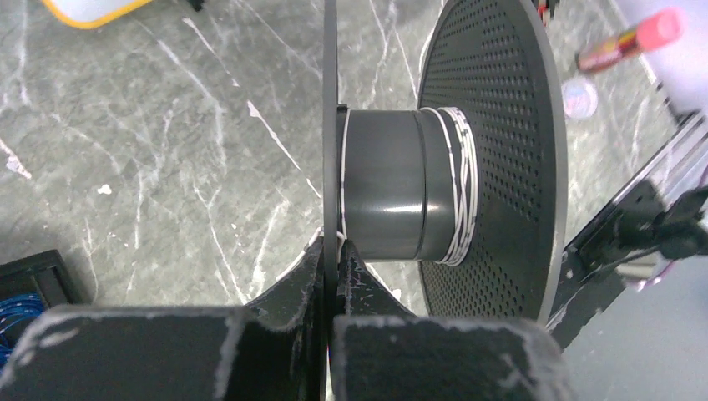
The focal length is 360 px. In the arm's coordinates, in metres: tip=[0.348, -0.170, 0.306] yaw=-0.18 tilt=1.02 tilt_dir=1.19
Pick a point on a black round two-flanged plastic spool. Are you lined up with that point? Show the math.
Black round two-flanged plastic spool: at (490, 75)
Going straight down, the gripper lands at: (272, 239)
Gap right in the picture ≈ 0.055 m
Gap up in the picture ≈ 0.069 m
Picture right, in the arm's axes = (cos(yaw), sin(yaw)) = (cos(-0.18), sin(-0.18)) = (0.984, -0.179)
Picture up, in the arm's axes = (-sin(yaw), cos(yaw)) = (0.179, 0.984)
Move = gap right × picture right + gap up × picture up = 0.055 × (0.984, -0.179) + 0.069 × (0.179, 0.984) = (0.066, 0.058) m
New position = tip + move = (0.348, -0.170) + (0.066, 0.058) = (0.414, -0.112) m
Distance to move = √(0.066² + 0.058²) = 0.088 m
Lined up (within 0.02 m)? 0.088 ≥ 0.02, so no
